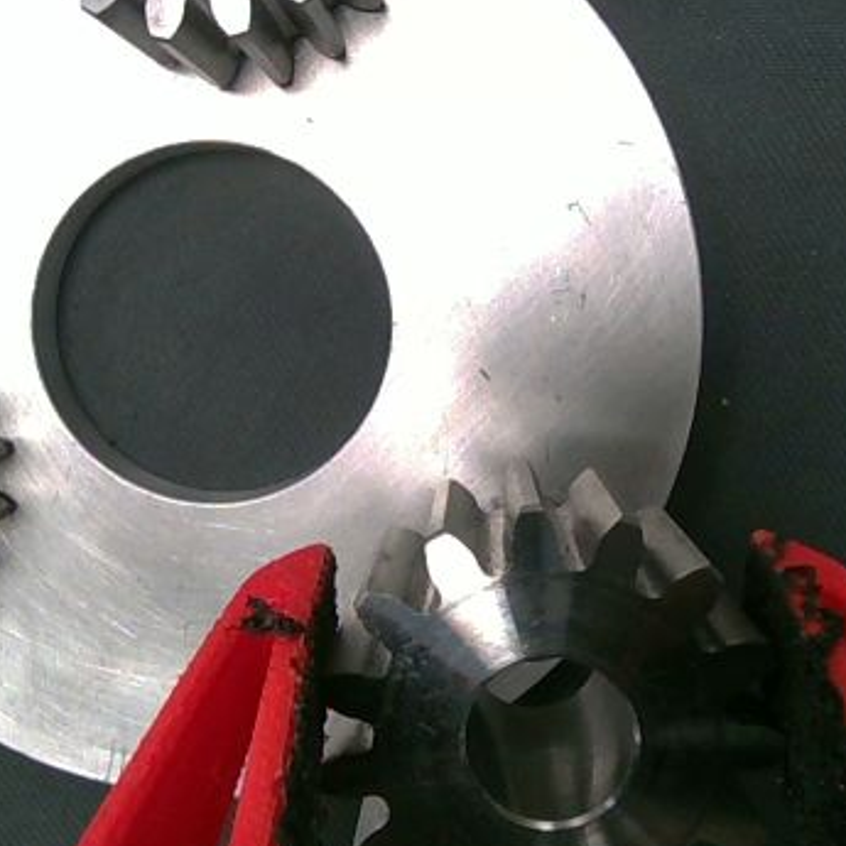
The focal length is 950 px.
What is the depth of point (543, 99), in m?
0.131
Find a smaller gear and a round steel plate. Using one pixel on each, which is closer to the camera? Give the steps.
Smaller gear: pixel (606, 690), depth ≈ 8.8 cm
Round steel plate: pixel (486, 131), depth ≈ 13.1 cm
Depths: 8.8 < 13.1
Closer: smaller gear
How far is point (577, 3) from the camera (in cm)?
13.0
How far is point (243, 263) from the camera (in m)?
0.138
